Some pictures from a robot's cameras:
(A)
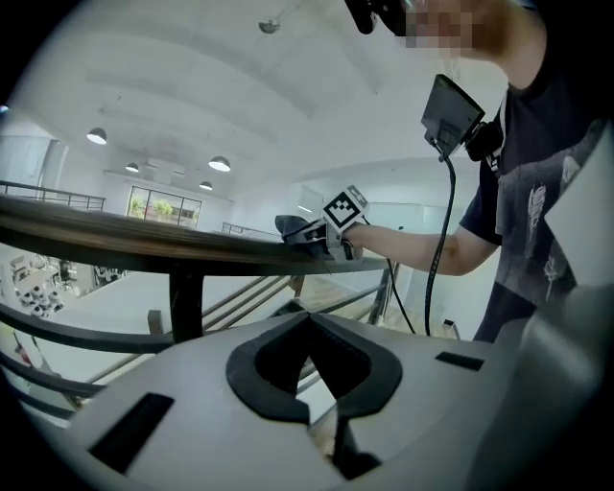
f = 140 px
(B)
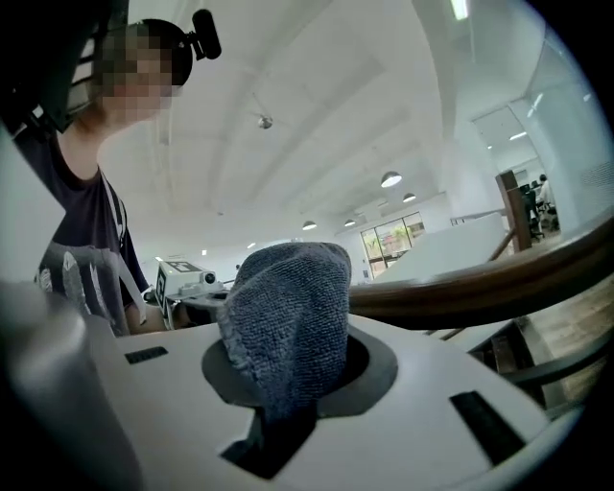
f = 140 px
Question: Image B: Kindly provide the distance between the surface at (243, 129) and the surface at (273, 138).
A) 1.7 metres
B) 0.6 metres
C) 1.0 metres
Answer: B) 0.6 metres

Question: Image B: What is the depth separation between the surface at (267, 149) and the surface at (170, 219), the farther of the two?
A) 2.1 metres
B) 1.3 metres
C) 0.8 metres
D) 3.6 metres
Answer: C) 0.8 metres

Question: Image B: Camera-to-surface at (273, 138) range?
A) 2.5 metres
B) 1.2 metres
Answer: A) 2.5 metres

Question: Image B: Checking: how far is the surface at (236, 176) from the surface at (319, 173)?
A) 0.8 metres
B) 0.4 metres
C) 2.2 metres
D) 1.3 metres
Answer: C) 2.2 metres

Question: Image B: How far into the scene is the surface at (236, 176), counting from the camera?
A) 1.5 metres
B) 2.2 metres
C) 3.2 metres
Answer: C) 3.2 metres

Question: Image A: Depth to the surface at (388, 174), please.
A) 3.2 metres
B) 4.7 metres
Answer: A) 3.2 metres

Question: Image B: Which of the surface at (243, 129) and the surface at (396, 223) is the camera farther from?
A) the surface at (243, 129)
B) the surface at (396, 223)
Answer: B) the surface at (396, 223)

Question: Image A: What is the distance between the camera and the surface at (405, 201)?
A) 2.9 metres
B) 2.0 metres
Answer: A) 2.9 metres

